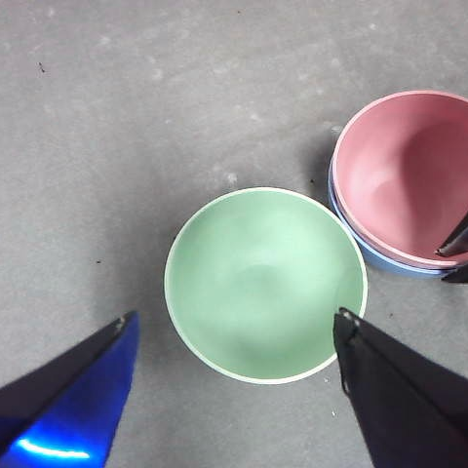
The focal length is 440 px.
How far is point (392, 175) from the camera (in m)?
0.413
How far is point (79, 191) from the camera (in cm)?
44.5
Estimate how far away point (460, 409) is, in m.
0.077
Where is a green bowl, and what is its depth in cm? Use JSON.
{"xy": [266, 283], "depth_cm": 39.8}
